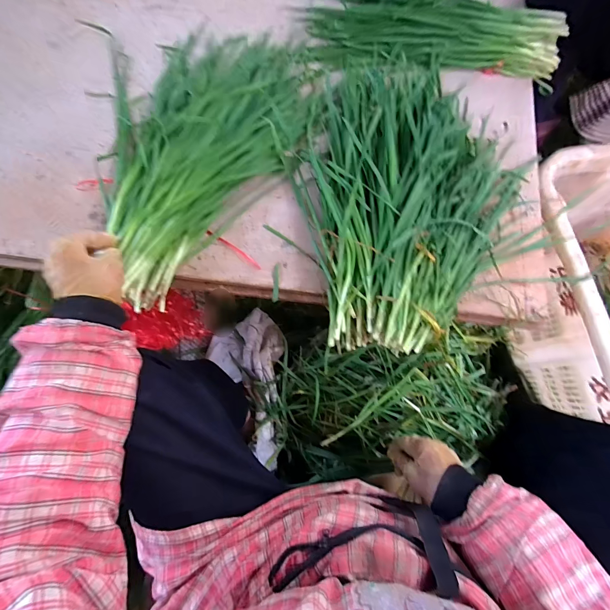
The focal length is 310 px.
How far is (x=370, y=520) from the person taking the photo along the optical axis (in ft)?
1.16

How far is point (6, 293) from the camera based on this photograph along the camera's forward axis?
2.282 feet

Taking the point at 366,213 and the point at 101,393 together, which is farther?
the point at 366,213

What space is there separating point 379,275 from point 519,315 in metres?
0.21

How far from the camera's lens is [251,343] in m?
0.68

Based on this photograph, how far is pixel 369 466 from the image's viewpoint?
1.762ft

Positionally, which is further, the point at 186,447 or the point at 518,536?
the point at 186,447

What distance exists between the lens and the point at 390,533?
1.066 feet

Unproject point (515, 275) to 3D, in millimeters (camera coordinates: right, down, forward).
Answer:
(303, -43, 452)

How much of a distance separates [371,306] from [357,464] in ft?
1.05

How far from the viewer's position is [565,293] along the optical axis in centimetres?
53.2

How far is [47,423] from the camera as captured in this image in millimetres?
263

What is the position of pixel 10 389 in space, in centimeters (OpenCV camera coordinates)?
(-25.7, 7.4, 27.4)

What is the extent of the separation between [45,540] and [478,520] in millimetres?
392

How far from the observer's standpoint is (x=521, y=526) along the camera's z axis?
31.6 cm

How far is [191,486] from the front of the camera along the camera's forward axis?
380mm

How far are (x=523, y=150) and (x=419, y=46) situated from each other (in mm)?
254

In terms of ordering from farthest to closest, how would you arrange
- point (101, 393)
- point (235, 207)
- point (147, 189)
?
point (235, 207) → point (147, 189) → point (101, 393)

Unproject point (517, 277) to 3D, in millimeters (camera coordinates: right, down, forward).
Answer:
(306, -40, 452)

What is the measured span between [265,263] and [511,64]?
0.56 m

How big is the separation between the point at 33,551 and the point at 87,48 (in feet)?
2.61

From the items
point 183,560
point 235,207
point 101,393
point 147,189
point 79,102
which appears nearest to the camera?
point 101,393

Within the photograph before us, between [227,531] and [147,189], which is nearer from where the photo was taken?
[227,531]
